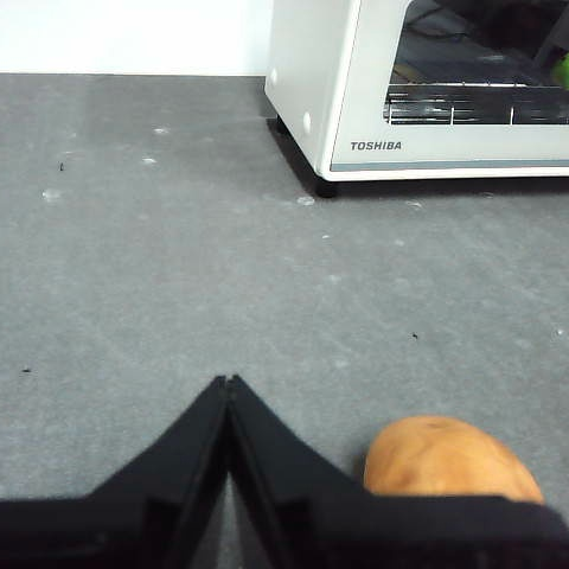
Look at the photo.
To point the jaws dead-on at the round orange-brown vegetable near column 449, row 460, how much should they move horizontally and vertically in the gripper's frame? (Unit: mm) 74mm to the right, 48mm down.
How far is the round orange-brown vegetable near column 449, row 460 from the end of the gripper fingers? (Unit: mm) 99mm.
